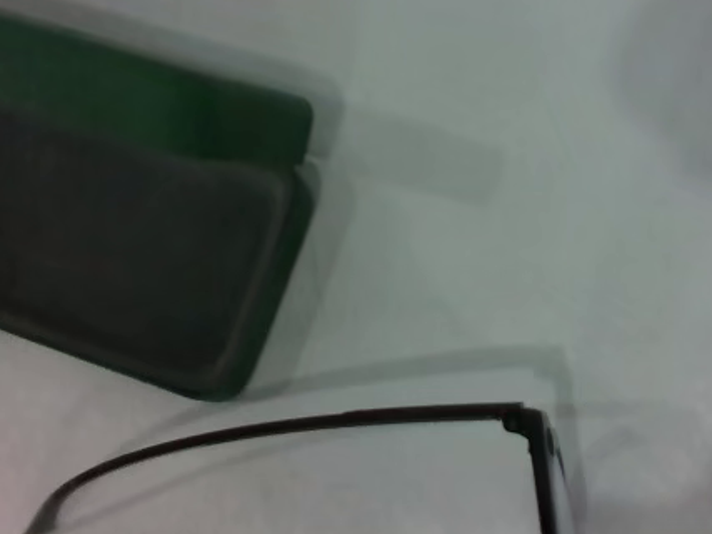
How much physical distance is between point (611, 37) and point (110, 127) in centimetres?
13.8

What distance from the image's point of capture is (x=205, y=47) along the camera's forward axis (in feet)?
0.998

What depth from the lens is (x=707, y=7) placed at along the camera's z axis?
0.879 ft

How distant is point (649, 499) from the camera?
252 mm

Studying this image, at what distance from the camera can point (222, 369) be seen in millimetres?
275

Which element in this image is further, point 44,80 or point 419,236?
point 419,236

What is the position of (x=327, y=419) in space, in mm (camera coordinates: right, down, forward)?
(-8, 41, 276)

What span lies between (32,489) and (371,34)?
160 mm

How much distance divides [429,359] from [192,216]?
0.076m

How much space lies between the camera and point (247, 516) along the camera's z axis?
27.7 centimetres

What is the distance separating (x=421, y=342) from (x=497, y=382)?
2.4 centimetres

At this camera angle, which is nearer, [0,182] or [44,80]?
[44,80]

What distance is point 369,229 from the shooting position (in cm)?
28.2

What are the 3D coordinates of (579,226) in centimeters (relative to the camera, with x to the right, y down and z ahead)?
(6.0, -1.1, 26.7)

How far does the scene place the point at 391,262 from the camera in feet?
0.915

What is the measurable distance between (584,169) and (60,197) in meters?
0.147

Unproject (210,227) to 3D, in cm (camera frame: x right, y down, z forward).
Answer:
(-4.0, -1.1, 28.2)

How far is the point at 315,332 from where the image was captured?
0.922 feet

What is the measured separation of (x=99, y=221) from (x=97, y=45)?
3.13 inches

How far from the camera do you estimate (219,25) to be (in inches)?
11.98
